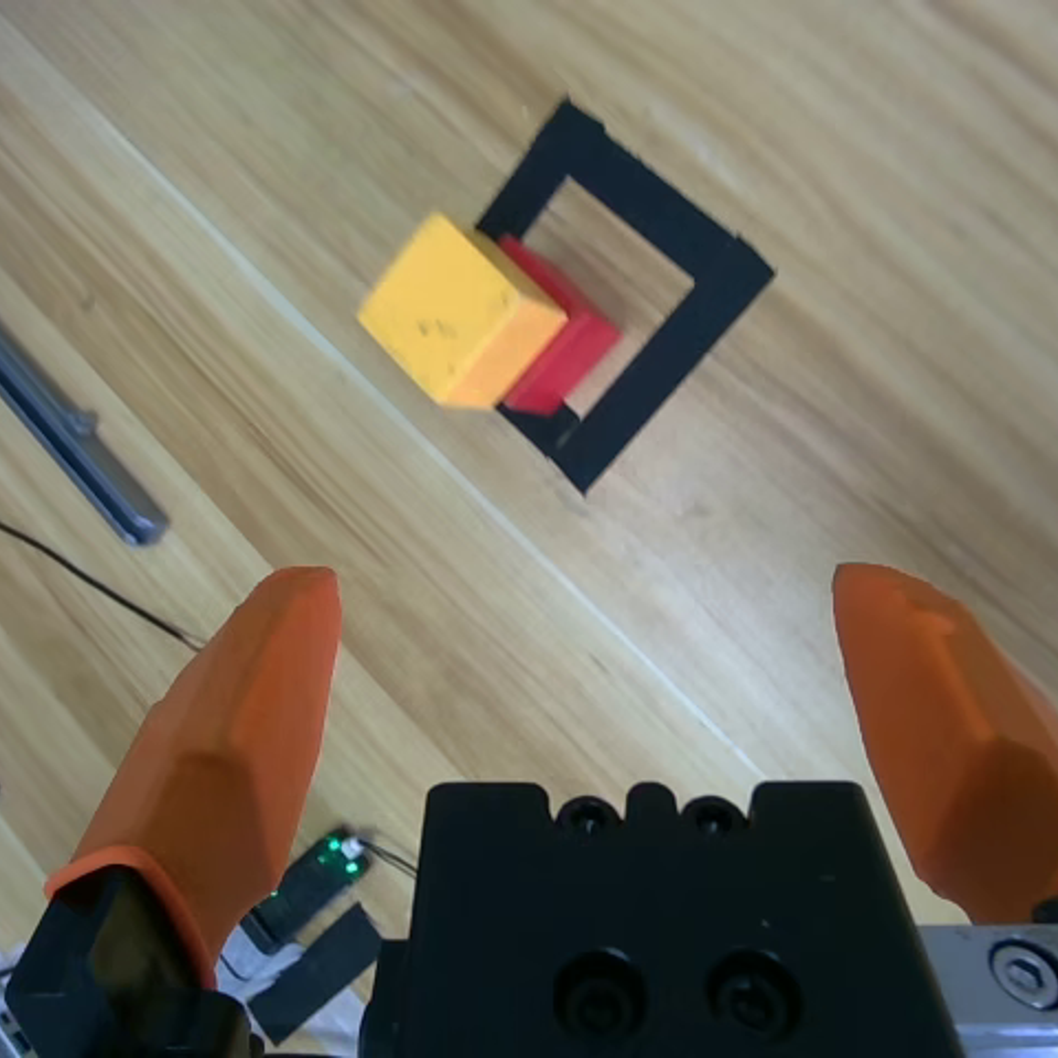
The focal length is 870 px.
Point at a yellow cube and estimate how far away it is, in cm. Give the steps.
Pixel: (457, 314)
Endpoints: (396, 260), (522, 374)
Apparent span = sqrt((522 - 396)^2 + (374 - 260)^2) = 170 px
True span ≈ 5.0 cm
Depth = focal length * true span / apparent span = 870 * 5.0 / 170 = 25.6 cm
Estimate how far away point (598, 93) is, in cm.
30.5
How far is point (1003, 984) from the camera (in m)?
0.07
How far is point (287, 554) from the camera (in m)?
0.37
